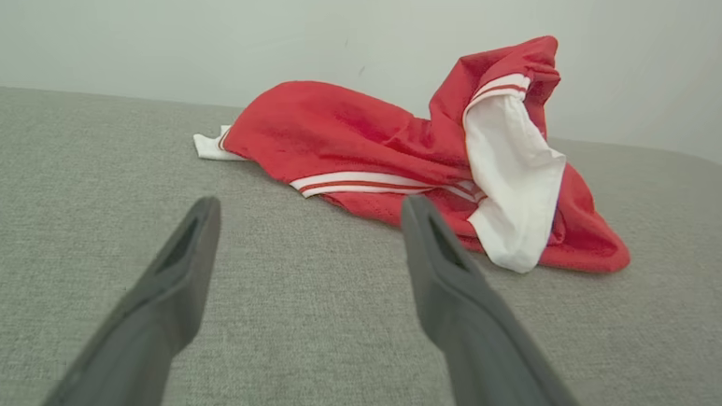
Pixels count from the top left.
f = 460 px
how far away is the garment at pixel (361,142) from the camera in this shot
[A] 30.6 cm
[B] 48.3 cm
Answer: A
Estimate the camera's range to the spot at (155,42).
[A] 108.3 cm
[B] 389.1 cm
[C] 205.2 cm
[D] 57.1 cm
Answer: D
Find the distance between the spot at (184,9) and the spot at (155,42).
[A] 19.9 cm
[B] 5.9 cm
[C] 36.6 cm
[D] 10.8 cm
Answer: B
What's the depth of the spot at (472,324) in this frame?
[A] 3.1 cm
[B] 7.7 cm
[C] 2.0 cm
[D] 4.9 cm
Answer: B
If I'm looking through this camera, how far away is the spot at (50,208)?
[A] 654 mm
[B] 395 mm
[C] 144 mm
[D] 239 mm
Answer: D
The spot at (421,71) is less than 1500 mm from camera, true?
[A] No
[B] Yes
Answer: B
